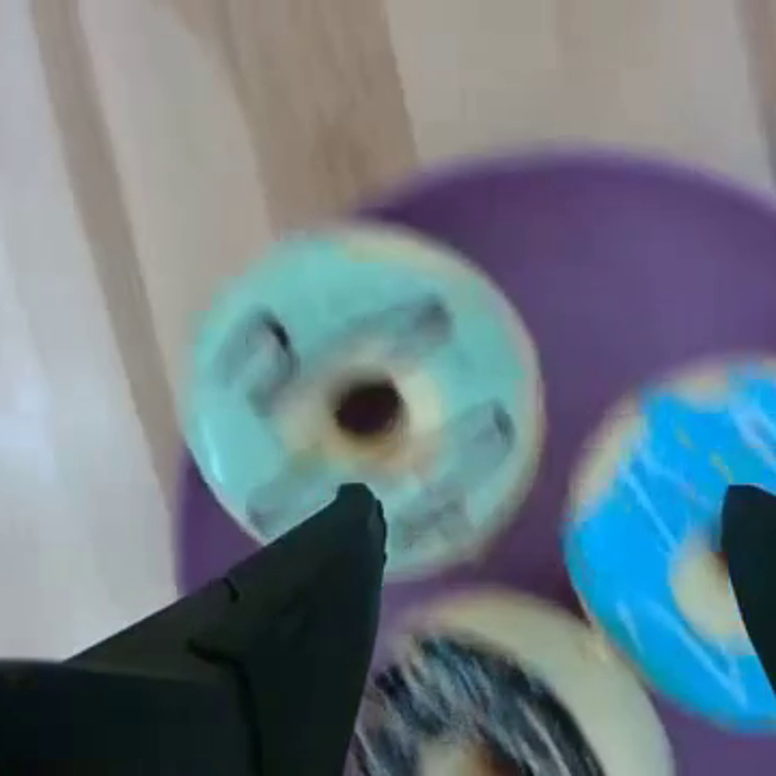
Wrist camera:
Query: If the camera pans steadily, which direction, right or left, makes the purple plate at (x=656, y=270) drop out of view soonest?
Result: Left.
Query: Which half of the picture (right or left) would you mask so that the part of the purple plate at (x=656, y=270) stays visible?
Result: Left.
